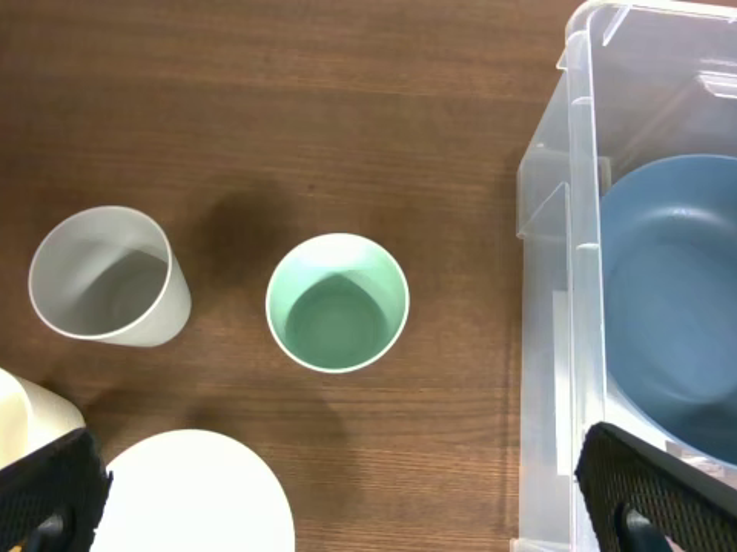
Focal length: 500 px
If I put my fingers on the left side of the white cup at (105, 276), from the camera's view, are they between the white cup at (105, 276) and the green cup at (335, 301)?
Answer: no
In the camera's view, which direction should the gripper travel to get farther from the white cup at (105, 276), left or right?
Answer: right
